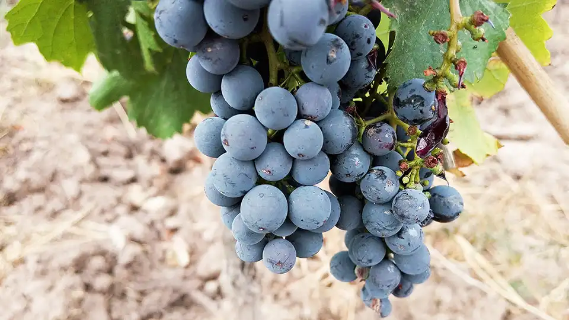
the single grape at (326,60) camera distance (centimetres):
17.3
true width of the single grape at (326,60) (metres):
0.013
